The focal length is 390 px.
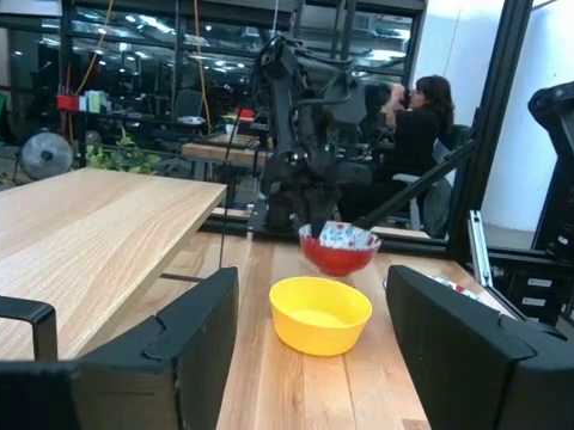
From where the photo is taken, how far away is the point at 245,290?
0.557 m

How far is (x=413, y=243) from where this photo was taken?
2.658 feet

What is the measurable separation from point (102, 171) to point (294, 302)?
310mm

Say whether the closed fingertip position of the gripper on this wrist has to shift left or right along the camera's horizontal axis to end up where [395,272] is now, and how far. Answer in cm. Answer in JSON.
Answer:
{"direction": "right", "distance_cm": 2.0}

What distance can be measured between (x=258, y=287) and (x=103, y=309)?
1.252 ft

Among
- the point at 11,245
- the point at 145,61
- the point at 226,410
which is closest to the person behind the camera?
the point at 11,245

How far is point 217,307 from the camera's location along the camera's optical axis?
0.261ft

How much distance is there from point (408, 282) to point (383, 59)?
4.575 metres

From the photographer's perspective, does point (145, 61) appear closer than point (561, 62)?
No

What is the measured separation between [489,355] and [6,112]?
5.576 metres

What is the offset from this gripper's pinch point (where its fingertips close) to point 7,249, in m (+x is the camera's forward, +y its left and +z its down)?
(0.142, 0.193, 0.002)

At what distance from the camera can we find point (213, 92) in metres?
4.232

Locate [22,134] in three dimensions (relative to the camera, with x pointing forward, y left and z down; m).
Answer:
(4.447, 3.097, -0.943)

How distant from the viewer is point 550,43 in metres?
3.292

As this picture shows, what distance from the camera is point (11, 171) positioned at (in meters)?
4.278

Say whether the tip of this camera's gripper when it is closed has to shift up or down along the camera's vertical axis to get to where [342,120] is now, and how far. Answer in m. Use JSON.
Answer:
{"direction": "up", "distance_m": 0.153}

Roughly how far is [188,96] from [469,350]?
14.446 feet

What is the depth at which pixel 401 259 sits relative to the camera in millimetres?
758

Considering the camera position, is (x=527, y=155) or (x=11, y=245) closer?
(x=11, y=245)

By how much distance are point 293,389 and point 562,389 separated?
352 millimetres

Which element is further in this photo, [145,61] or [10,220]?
[145,61]

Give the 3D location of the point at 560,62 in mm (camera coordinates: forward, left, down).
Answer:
(3229, -2270, -1266)

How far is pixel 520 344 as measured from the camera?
63 mm

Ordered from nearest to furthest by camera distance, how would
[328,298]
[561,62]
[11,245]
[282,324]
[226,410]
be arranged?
[11,245] < [226,410] < [282,324] < [328,298] < [561,62]

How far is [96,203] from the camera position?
36.7 cm

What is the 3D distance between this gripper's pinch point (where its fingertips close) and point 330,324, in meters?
0.393

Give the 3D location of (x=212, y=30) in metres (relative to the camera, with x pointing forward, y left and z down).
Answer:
(4.148, 0.804, -1.984)
